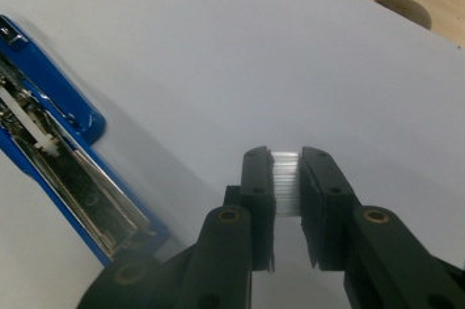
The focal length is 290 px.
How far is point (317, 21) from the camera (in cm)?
19.0
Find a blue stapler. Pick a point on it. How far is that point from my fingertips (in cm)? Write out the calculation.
Where the fingertips would meet: at (281, 169), depth ≈ 11.2 cm
Blue stapler: at (42, 123), depth ≈ 13.4 cm
Ahead = object depth − fingertip depth = 13.4 − 11.2 = 2.2 cm
Right of the fingertips ≈ -11.2 cm
Down from the fingertips ≈ -2.0 cm
Total distance = √(ahead² + right² + down²) = √(2.2² + (-11.2)² + (-2.0)²) = 11.6 cm
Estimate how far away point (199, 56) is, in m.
0.184
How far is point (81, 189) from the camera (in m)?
0.118
